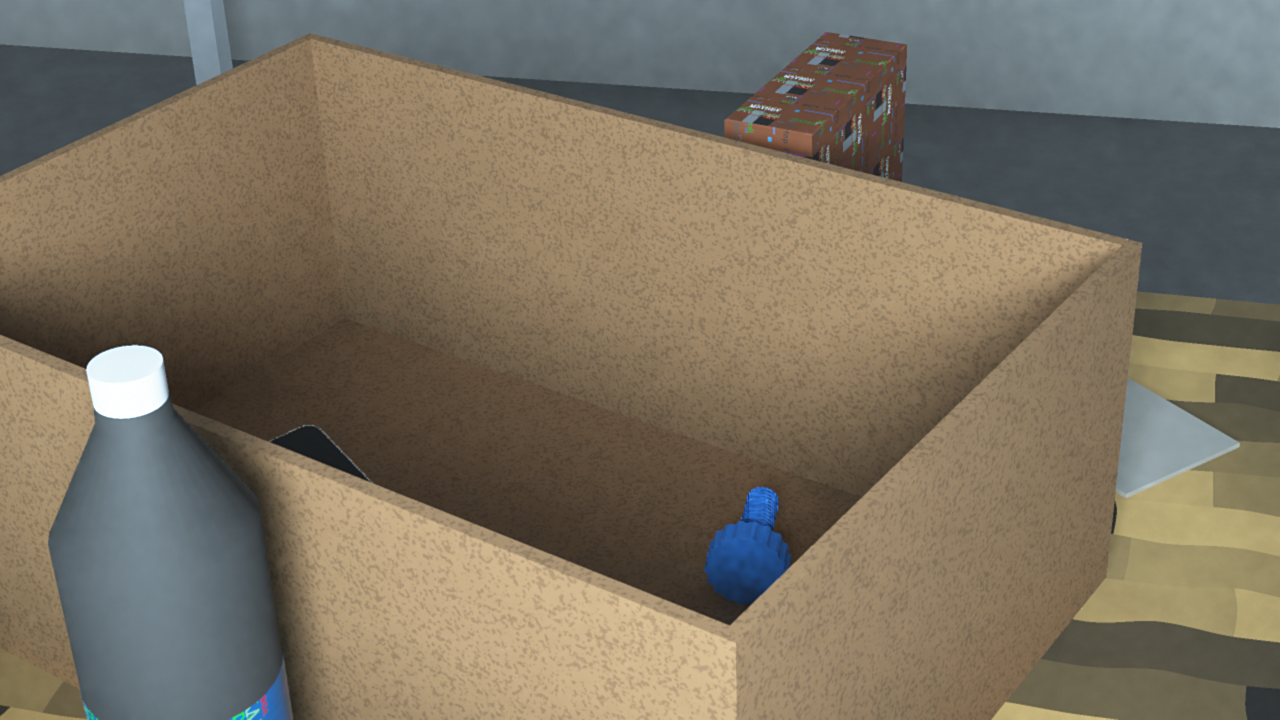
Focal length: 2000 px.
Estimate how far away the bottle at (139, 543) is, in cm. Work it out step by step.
True span ≈ 8.6 cm
Edges: (51, 557), (262, 524)
Span in the image = sqrt((262 - 51)^2 + (557 - 524)^2) = 214 px
Depth = focal length * true span / span in the image = 2000 * 8.6 / 214 = 80.4 cm
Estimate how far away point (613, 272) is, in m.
1.285
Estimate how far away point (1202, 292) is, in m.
2.970
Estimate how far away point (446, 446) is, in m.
1.311
